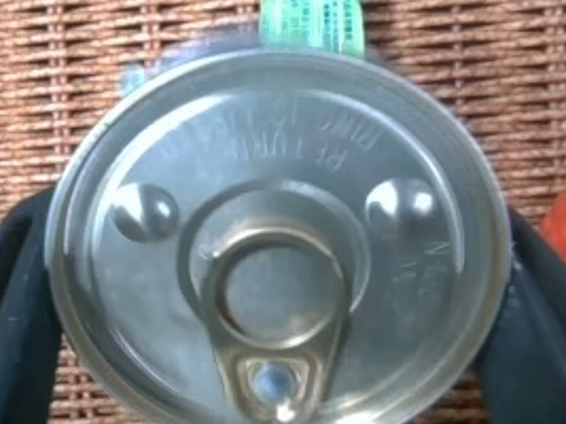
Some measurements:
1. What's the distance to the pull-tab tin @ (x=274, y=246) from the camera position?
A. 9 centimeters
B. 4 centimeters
A
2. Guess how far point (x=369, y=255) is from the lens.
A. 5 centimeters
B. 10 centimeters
B
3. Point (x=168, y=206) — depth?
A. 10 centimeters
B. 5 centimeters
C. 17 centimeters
A
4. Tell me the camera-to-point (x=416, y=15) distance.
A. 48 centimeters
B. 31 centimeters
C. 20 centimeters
C
